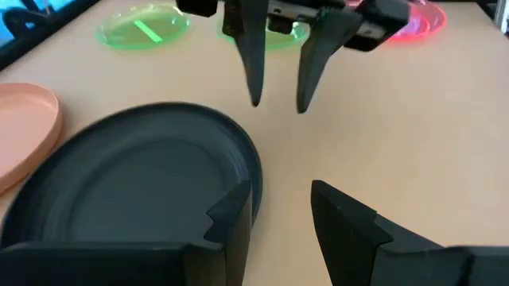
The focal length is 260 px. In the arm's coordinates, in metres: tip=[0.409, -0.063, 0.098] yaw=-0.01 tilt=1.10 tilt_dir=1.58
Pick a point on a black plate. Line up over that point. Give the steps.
Black plate: pixel (126, 187)
Going straight down, the gripper lands at: (274, 269)
Offset right in the image ≈ -0.134 m
Offset up in the image ≈ 0.071 m
Image right, in the arm's axes = (cos(yaw), sin(yaw)) = (cos(-0.01), sin(-0.01)) = (1.000, -0.010)
Image up, in the arm's axes = (-sin(yaw), cos(yaw)) = (0.010, 1.000)
Move = offset right * image right + offset up * image up = -0.134 * (1.000, -0.010) + 0.071 * (0.010, 1.000) = (-0.133, 0.072) m
Goal = tip + move = (0.409, -0.063) + (-0.133, 0.072) = (0.276, 0.009) m
Length of the move = sqrt((-0.133)^2 + 0.072^2) = 0.151 m
Lined up before the move (within 0.02 m)? 0.151 >= 0.02, so no
